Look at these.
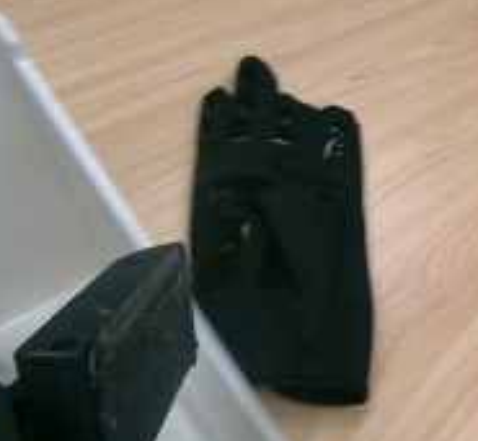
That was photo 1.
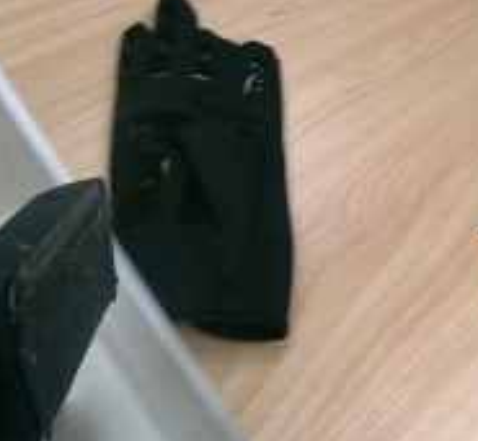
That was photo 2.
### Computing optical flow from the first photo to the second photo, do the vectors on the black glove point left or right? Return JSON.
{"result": "left"}

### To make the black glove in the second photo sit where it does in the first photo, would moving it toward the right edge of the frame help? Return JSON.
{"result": "yes"}

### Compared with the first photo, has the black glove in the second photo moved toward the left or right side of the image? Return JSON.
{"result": "left"}

